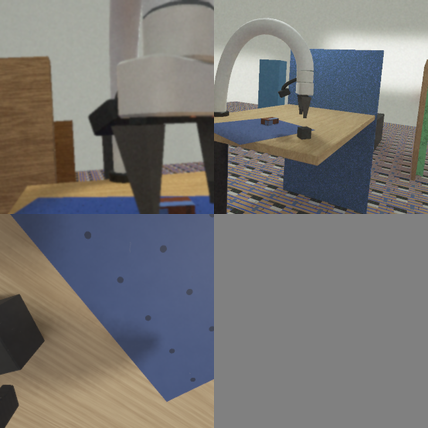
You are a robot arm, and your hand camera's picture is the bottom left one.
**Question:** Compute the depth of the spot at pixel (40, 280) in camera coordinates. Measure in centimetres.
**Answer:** 14.6 cm.

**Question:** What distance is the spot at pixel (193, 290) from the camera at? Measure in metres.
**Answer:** 0.133 m.

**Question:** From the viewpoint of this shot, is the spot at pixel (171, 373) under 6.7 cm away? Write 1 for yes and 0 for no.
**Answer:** 0

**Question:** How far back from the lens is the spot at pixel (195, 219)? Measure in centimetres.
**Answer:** 11.7 cm.

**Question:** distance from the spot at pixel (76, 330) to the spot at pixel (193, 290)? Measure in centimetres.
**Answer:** 8.5 cm.

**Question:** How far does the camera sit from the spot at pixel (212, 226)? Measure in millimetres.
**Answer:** 117 mm.

